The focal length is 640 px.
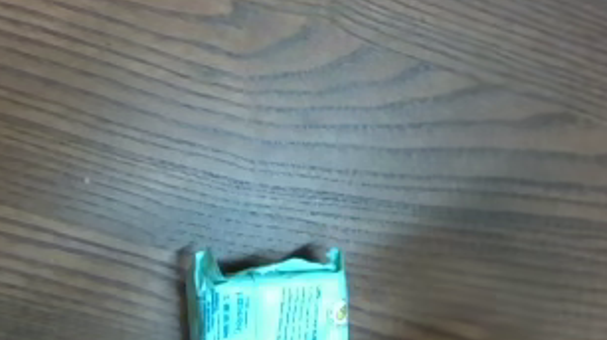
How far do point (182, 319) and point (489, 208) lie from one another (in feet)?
0.539

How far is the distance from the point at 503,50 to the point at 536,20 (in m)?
0.024

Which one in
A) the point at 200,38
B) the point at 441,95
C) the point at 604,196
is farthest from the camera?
the point at 604,196

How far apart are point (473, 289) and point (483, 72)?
0.358 ft

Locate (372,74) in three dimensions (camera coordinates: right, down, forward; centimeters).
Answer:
(3.1, -4.6, 33.0)

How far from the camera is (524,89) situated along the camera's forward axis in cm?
35.6

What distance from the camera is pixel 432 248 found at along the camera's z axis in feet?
1.096

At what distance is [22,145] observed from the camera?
0.275m

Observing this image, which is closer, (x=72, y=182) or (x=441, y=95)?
(x=72, y=182)

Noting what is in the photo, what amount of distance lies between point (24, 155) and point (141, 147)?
2.09 inches

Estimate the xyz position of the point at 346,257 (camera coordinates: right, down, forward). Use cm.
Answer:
(2.0, 4.3, 32.0)

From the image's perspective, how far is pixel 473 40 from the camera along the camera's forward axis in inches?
13.72

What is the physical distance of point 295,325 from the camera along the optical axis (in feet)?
0.910

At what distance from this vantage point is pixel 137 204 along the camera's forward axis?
29.0 centimetres

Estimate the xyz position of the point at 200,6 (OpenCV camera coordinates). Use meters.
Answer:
(-0.049, -0.076, 0.305)

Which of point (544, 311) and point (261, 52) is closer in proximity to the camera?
point (261, 52)

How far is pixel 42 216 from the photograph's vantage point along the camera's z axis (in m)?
0.276

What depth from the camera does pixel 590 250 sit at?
1.188 ft

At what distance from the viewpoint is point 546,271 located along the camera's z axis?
13.91 inches

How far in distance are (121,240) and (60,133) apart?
56mm

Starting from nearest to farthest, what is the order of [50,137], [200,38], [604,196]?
1. [50,137]
2. [200,38]
3. [604,196]

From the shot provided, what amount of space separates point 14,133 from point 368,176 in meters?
0.169

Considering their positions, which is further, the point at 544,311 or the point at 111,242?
the point at 544,311
